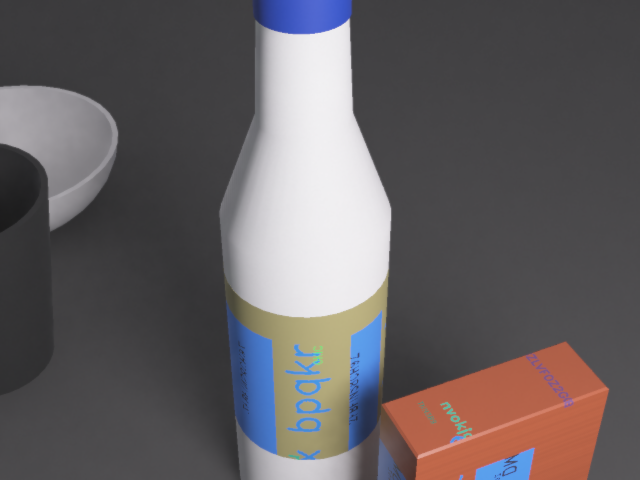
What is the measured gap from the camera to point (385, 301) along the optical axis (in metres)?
0.38

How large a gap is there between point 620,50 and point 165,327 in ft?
1.32

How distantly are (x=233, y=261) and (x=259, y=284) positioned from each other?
0.51 inches

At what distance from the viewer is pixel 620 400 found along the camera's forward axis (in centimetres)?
48.2

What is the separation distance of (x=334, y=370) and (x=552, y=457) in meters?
0.08

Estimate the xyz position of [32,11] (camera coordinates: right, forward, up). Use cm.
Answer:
(-21.7, 79.0, 17.2)

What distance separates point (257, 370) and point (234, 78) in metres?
0.37

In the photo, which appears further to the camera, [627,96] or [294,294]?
[627,96]

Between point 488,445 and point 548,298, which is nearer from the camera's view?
point 488,445

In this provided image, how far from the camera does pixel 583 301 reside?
0.54 m

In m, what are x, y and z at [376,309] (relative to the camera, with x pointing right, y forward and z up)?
(0.020, 0.374, -0.025)

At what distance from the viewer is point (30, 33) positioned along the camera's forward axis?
0.76 metres

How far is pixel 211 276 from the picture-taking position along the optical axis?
1.807ft

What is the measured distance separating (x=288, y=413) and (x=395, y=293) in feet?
0.54

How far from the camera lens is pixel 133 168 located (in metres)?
0.63

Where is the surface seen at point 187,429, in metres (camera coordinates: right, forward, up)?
(-0.059, 0.469, -0.085)

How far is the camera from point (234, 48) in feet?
2.44

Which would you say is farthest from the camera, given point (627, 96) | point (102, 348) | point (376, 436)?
point (627, 96)

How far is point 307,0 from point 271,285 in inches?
3.90

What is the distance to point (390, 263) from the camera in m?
0.56

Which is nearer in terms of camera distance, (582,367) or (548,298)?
(582,367)

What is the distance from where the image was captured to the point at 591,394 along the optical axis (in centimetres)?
36.1

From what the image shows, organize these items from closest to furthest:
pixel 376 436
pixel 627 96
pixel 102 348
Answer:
pixel 376 436
pixel 102 348
pixel 627 96
